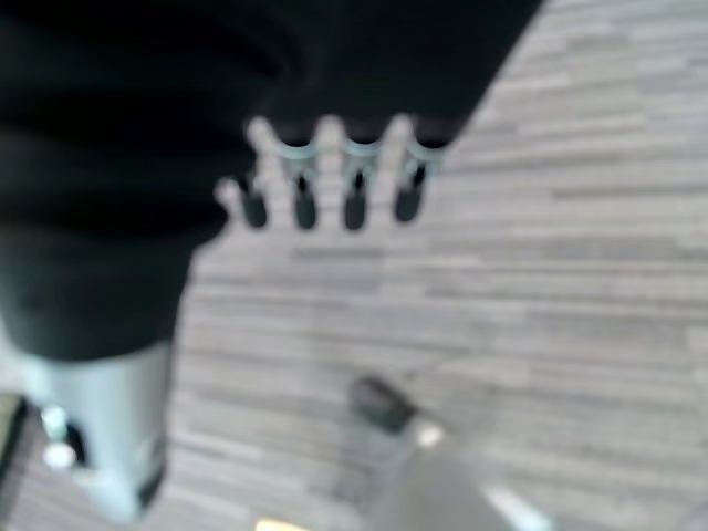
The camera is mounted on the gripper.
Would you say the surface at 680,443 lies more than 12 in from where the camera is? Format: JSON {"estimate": true}
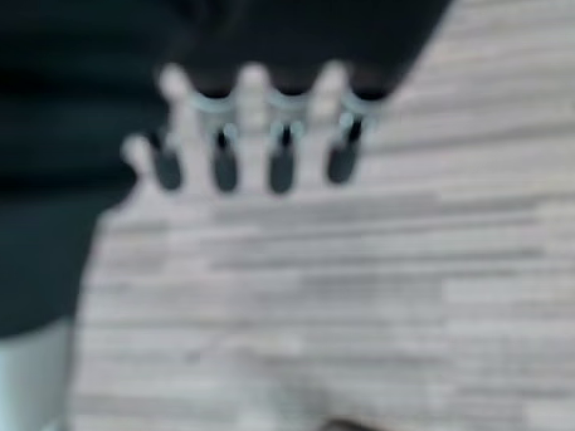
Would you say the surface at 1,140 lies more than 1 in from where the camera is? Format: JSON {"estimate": true}
